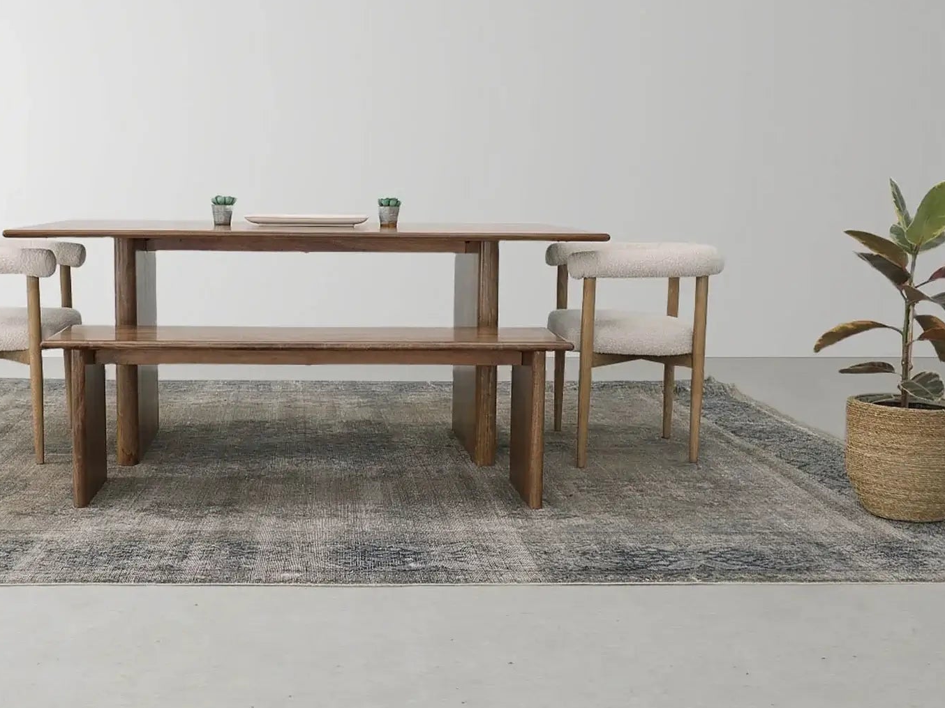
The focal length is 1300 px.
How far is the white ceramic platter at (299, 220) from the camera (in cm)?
399.8
